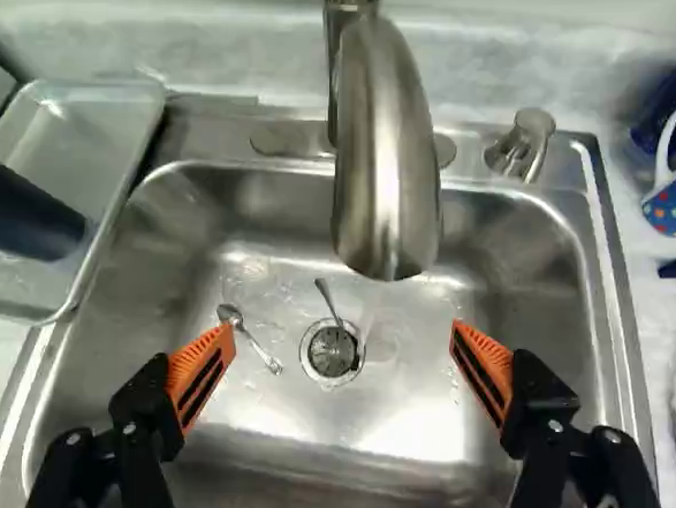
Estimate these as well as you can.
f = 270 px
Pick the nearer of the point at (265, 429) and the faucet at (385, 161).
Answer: the faucet at (385, 161)
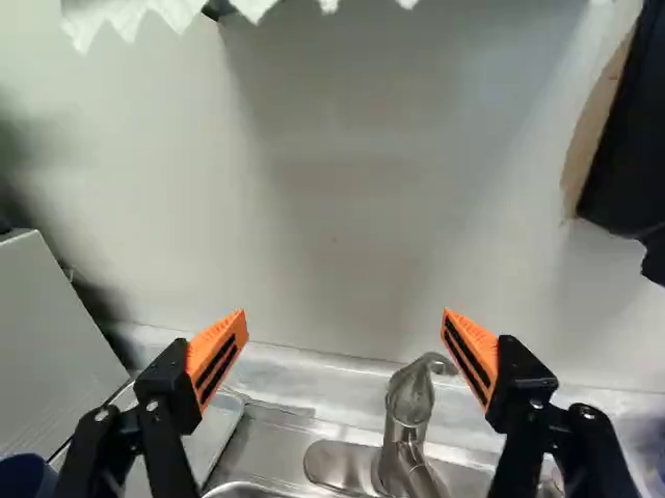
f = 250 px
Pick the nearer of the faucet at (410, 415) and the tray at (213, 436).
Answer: the faucet
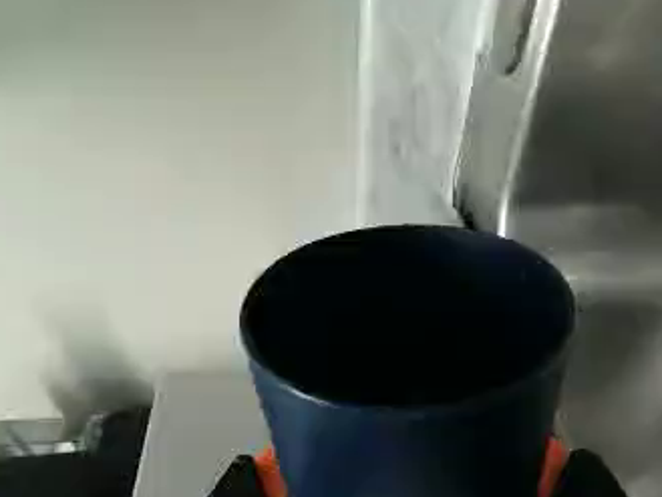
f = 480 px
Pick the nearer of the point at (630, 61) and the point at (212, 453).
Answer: the point at (630, 61)
